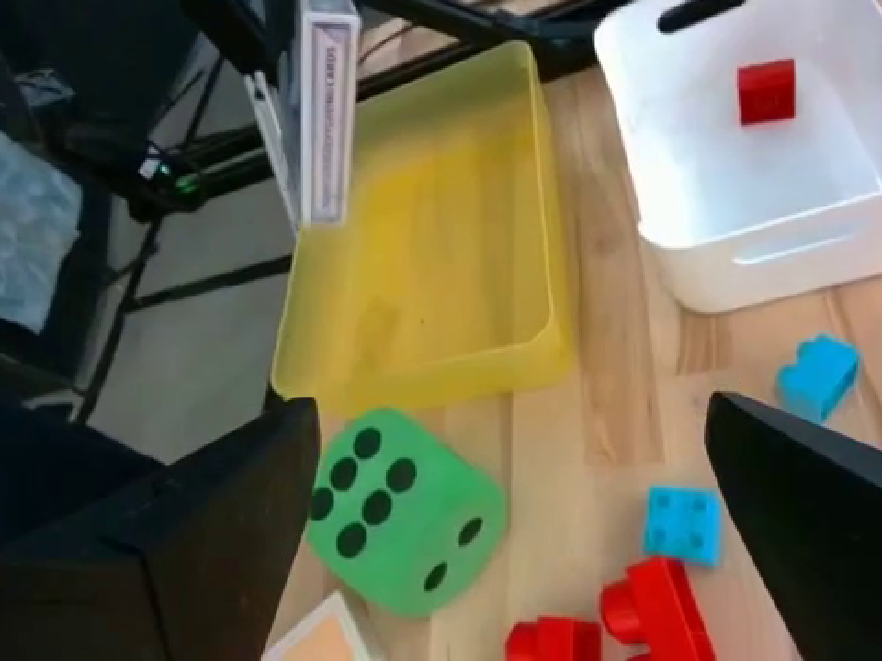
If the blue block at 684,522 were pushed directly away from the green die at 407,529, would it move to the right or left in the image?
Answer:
Right.
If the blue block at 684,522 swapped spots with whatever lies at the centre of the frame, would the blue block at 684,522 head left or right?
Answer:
Left.
